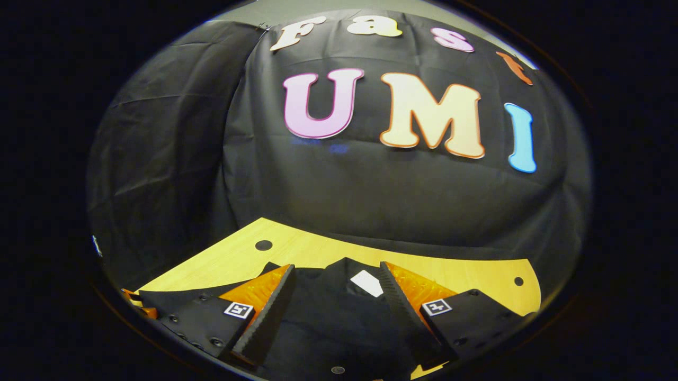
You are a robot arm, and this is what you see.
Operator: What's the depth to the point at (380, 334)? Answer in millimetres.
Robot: 205 millimetres
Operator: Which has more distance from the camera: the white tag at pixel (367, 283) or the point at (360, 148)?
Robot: The point at (360, 148)
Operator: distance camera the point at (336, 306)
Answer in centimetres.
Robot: 26.9 centimetres
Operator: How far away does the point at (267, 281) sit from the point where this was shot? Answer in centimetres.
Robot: 11.1 centimetres
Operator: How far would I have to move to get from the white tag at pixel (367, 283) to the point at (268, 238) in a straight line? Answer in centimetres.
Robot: 32.1 centimetres
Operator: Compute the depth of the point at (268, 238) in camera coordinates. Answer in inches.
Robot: 19.5 inches
